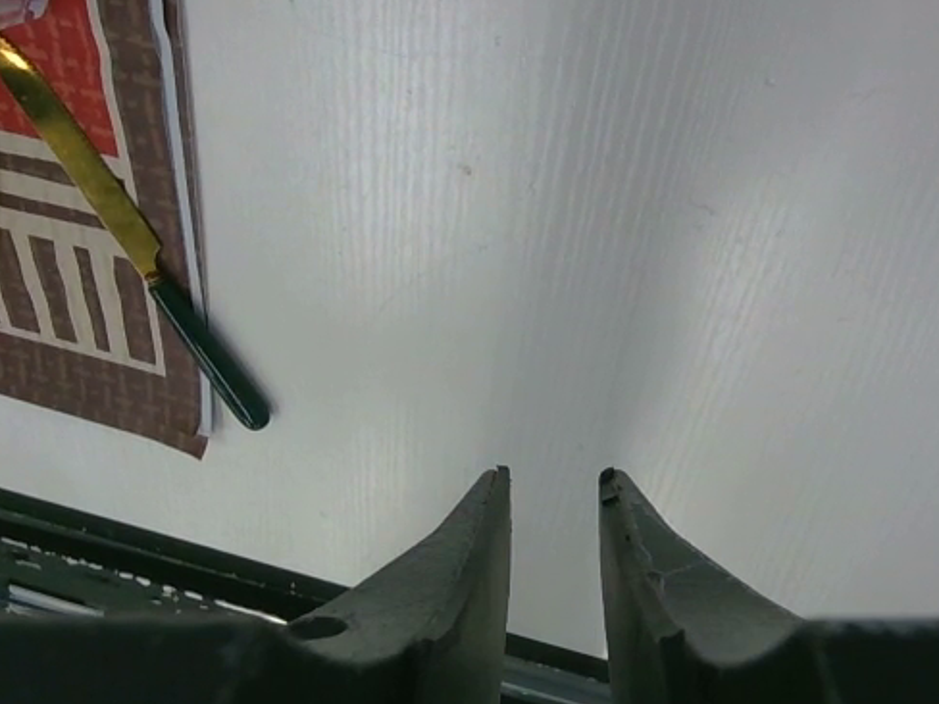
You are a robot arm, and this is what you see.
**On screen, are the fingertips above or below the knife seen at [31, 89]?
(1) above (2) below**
(2) below

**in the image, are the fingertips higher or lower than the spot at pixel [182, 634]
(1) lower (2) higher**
(2) higher

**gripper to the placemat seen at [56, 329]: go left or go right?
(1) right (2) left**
(2) left

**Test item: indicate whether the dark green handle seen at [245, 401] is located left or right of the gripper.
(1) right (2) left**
(2) left

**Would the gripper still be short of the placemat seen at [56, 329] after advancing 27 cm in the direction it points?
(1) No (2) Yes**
(1) No

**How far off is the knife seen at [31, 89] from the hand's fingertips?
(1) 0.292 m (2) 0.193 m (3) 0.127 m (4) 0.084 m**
(1) 0.292 m

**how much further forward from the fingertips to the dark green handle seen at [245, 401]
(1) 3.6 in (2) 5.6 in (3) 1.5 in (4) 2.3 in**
(2) 5.6 in

